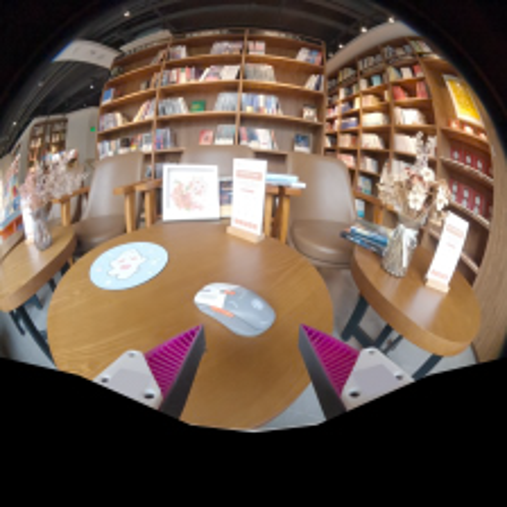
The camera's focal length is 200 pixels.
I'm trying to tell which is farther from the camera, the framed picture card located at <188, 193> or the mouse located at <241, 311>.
framed picture card

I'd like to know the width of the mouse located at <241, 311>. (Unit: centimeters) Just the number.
6.1

